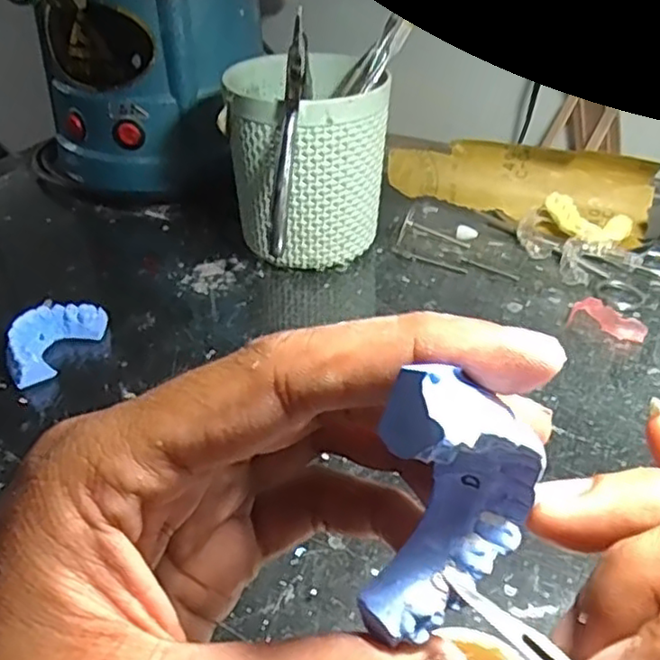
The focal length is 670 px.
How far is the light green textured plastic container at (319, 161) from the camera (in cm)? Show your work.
Edges: (312, 52), (312, 269)
Actual size ~ 13.6 cm
Size in the image = 269 - 52 = 217 px
Distance from the camera = focal length * actual size / size in the image = 670 * 13.6 / 217 = 42.0 cm
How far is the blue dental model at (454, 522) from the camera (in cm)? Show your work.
Edges: (453, 365), (420, 644)
Actual size ~ 5.1 cm
Size in the image = sqrt((453 - 420)**2 + (644 - 365)**2) = 281 px
Distance from the camera = focal length * actual size / size in the image = 670 * 5.1 / 281 = 12.2 cm
